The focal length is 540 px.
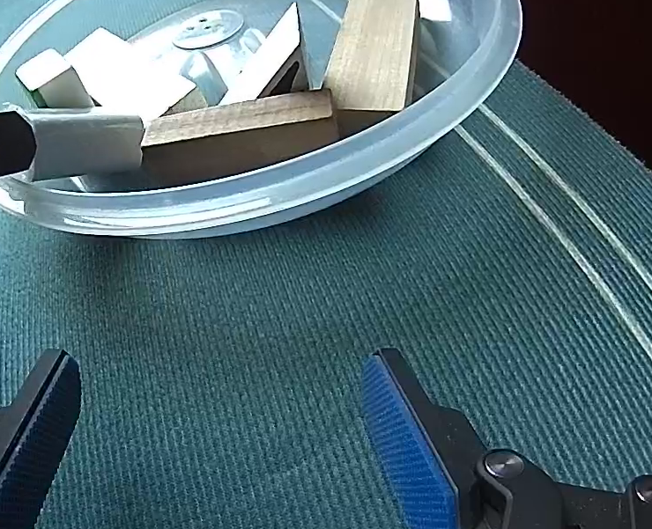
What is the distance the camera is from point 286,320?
14.6 cm

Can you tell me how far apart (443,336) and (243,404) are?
53 mm

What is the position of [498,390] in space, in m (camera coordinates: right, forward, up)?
(0.043, 0.127, -0.031)

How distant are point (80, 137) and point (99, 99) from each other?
0.047 metres

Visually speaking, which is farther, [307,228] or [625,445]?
[307,228]

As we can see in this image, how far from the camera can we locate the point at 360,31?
198 mm

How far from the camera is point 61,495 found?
4.74 inches

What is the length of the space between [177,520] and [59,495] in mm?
34

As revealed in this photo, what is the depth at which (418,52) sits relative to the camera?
0.674 feet

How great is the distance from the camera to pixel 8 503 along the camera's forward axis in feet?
0.224

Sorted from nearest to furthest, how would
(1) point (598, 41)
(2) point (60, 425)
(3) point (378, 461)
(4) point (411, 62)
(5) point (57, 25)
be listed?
1. (2) point (60, 425)
2. (3) point (378, 461)
3. (4) point (411, 62)
4. (5) point (57, 25)
5. (1) point (598, 41)

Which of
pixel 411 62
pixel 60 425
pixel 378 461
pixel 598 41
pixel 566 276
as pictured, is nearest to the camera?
pixel 60 425

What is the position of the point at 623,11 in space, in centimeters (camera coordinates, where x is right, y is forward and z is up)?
(49.5, 70.6, 37.9)

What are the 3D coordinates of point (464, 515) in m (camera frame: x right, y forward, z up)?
(0.022, 0.073, -0.037)

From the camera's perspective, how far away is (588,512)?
0.076m

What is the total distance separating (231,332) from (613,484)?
107mm

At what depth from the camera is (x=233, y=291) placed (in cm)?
15.4

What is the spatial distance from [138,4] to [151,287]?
184 mm

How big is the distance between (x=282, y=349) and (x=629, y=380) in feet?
0.301

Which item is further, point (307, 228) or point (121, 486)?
point (307, 228)

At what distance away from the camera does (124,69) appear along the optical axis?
0.186 meters

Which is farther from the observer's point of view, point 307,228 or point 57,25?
point 57,25

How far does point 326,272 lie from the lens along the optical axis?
15.3cm
